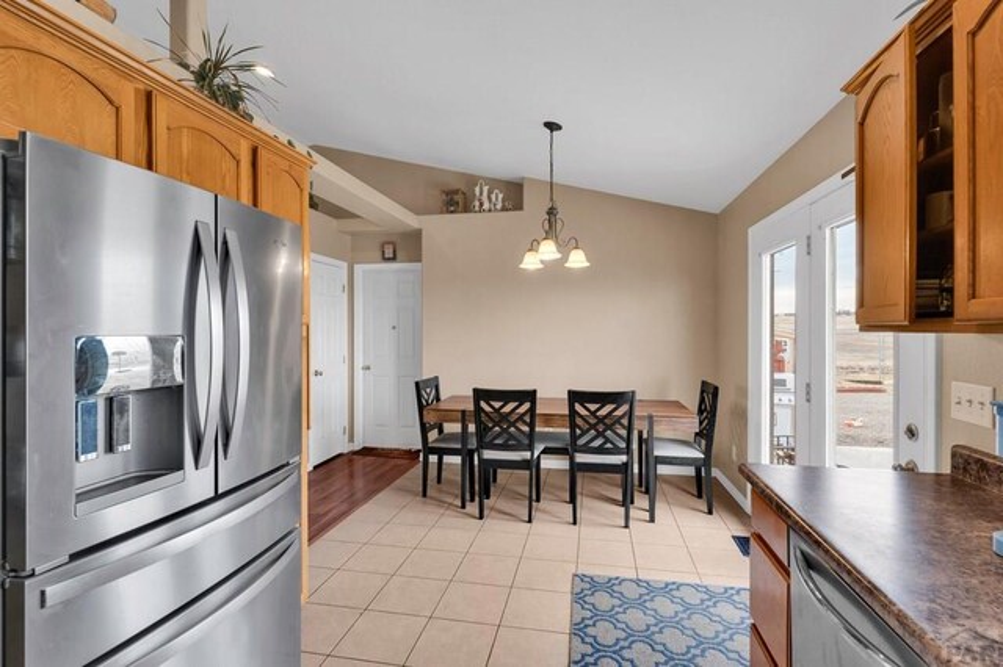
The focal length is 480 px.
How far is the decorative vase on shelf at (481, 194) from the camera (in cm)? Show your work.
Edge pixels: (480, 179), (481, 212)
Real size ~ 32.7 cm
Size in pixels = sqrt((481 - 480)**2 + (212 - 179)**2) = 33 px
Depth = focal length * real size / size in pixels = 480 * 32.7 / 33 = 475.6 cm
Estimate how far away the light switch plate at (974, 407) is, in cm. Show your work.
Edge pixels: (972, 383), (972, 424)
Real size ~ 12.0 cm
Size in pixels = 424 - 383 = 41 px
Depth = focal length * real size / size in pixels = 480 * 12.0 / 41 = 140.5 cm
